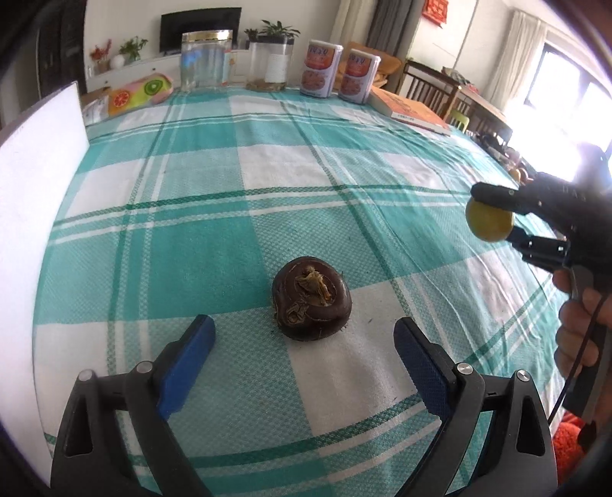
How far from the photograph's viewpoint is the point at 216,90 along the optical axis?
32.3 centimetres

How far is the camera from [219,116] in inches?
10.24

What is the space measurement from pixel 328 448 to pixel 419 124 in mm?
539

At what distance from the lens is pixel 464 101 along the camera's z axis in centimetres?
188.4

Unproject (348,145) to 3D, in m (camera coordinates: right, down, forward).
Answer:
(0.056, -0.131, 0.262)

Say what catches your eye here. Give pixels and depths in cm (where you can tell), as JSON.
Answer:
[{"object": "fruit-patterned pack", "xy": [137, 92], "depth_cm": 24.2}, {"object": "orange book", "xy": [413, 111], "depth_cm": 41.0}, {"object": "teal-and-white checked tablecloth", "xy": [236, 161], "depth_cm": 20.0}, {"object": "white board", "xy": [34, 191]}]

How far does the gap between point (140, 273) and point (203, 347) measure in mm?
66

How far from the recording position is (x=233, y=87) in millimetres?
353

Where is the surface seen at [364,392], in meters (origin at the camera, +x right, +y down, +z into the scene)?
(0.032, 0.072, 0.103)

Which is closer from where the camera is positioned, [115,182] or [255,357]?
[255,357]

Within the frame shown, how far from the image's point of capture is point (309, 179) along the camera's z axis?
20.0cm

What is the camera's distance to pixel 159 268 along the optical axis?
0.123 m

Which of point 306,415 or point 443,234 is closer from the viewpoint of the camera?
point 306,415

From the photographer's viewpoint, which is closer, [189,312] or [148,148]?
[189,312]

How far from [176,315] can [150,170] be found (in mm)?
146

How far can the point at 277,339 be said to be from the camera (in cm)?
11.5

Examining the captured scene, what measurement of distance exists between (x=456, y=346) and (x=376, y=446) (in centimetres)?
8.6

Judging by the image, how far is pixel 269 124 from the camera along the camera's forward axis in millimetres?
259
